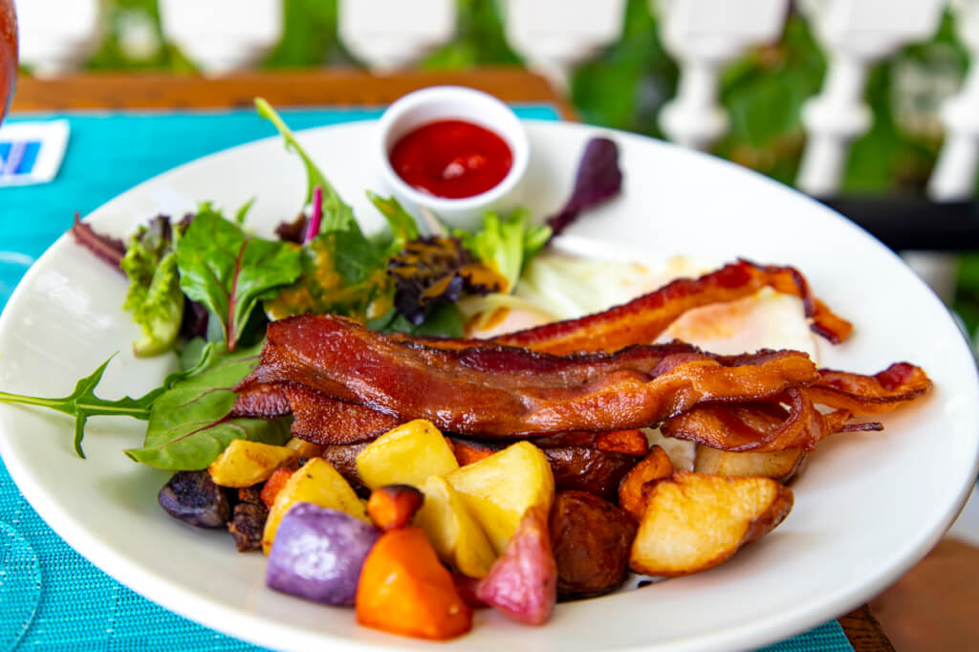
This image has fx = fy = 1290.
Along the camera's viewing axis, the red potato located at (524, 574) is 30.9 centimetres out.
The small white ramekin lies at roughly 53.1 centimetres from the camera.
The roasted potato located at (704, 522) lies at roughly 33.2 centimetres from the camera.
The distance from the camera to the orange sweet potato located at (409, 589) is 30.2 centimetres.
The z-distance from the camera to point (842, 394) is 37.7 centimetres.
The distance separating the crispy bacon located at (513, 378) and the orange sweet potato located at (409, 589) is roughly 9.1 centimetres.
